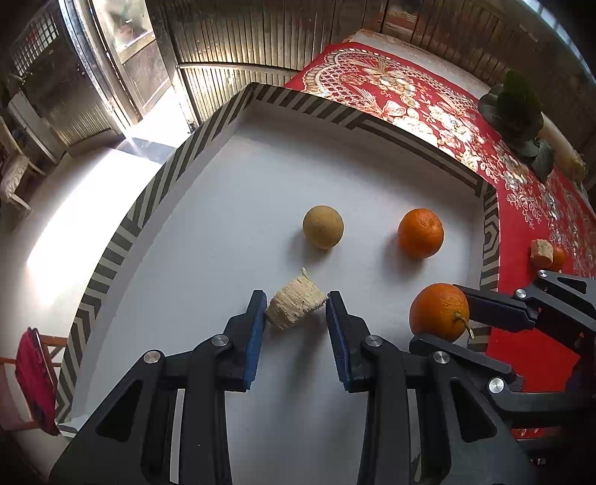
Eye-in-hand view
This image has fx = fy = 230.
- Hey, can you tell me if the tan round fruit at pixel (321, 224) is narrower than 5 cm?
- yes
- Is the beige chunk at pixel (301, 297) less than 4 cm in width?
- yes
- vertically in the picture, does the tan round fruit at pixel (321, 224) go down or up to reach the red floral cloth at pixel (354, 74)?
- up
- The location of the tan round fruit at pixel (321, 224): how do I move the beige chunk at pixel (301, 297) there, using the camera's left/right, up/down and forward/back?
- 1.2 cm to the right; 3.5 cm up; 2.4 cm forward
- If someone dragged the tan round fruit at pixel (321, 224) to the red floral cloth at pixel (354, 74), would that drag bring the object closer to the camera or farther from it?
- farther
